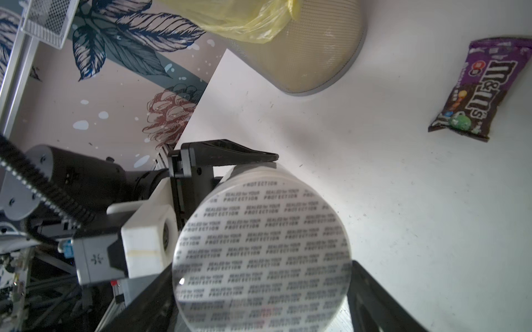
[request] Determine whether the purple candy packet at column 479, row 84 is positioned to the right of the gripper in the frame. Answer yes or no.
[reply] yes
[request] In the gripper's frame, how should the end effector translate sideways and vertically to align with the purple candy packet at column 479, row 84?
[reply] In the end effector's frame, pointing the fingers straight at the purple candy packet at column 479, row 84 calls for a shift of 265 mm to the right and 67 mm up.
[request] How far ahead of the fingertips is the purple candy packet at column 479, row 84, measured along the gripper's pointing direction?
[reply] In the pointing direction, the distance still to close between the jaws and the purple candy packet at column 479, row 84 is 187 mm.
